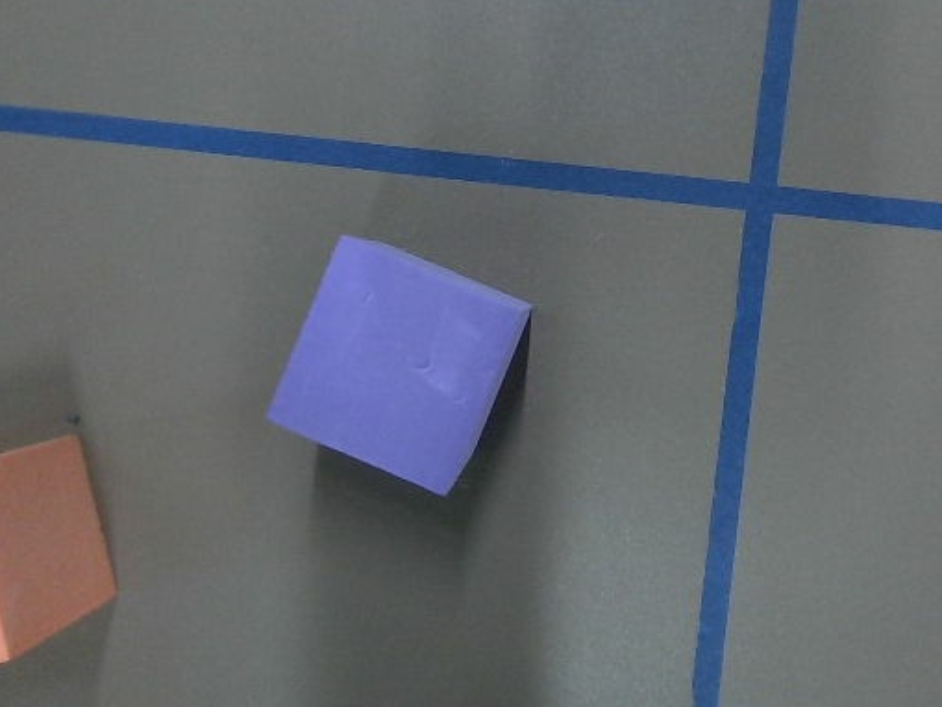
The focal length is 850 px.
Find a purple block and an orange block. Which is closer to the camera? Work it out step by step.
Purple block: pixel (400, 361), depth: about 25.9 cm
Orange block: pixel (32, 548), depth: about 28.6 cm
Comparison: 25.9 < 28.6
Answer: purple block
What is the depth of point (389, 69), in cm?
32.0
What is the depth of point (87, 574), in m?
0.309
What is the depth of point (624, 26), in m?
0.316
